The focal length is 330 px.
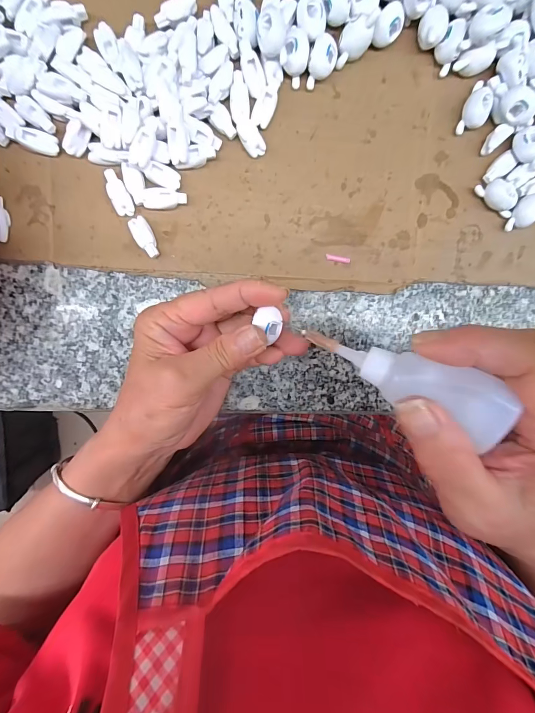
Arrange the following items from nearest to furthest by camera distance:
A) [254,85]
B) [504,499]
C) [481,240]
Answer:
[504,499], [254,85], [481,240]

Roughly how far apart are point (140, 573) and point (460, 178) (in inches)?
12.69

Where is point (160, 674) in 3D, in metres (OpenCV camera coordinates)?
(-0.041, 0.122, 0.129)

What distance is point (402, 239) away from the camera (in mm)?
250

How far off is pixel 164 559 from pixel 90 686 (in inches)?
1.96

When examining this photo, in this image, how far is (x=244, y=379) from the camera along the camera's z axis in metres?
0.26

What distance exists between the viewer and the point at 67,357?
9.75 inches

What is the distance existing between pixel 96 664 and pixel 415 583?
13.3 centimetres

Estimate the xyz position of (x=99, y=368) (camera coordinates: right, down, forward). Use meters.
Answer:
(-0.126, 0.009, 0.251)

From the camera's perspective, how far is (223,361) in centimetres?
19.0

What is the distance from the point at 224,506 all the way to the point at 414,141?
27.8cm

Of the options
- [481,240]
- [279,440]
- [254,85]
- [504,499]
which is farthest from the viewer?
[279,440]

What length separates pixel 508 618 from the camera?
0.17m

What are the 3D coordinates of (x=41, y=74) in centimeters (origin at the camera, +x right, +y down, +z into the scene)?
(-13.8, -17.2, 20.4)

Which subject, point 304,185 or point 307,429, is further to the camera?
point 307,429

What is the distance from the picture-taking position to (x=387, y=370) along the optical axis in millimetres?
149

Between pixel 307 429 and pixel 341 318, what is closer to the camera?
pixel 341 318

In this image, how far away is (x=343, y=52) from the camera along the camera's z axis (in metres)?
0.22

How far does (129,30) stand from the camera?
21.2 cm

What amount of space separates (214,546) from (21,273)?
225mm

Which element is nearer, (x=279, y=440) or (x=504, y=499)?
(x=504, y=499)

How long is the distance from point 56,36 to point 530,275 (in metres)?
0.36

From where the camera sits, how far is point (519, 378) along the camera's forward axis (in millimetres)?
125
